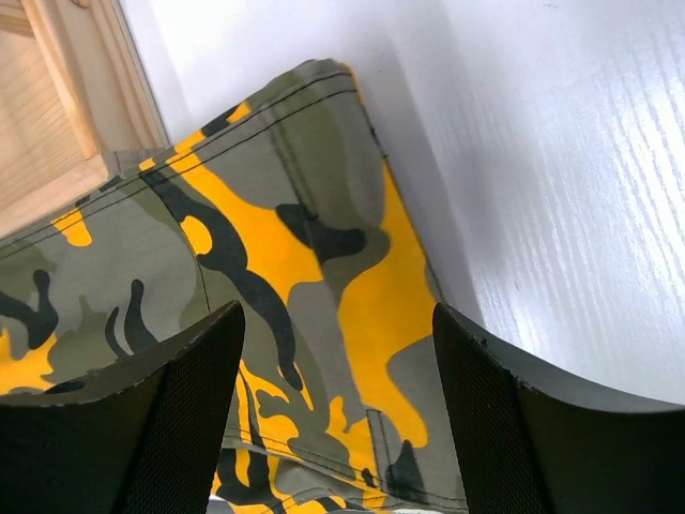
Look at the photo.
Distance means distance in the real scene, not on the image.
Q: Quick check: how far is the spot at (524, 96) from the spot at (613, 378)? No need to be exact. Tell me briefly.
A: approx 14 cm
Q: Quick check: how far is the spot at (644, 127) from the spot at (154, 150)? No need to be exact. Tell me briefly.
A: approx 26 cm
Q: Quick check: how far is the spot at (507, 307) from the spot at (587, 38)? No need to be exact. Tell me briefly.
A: approx 12 cm
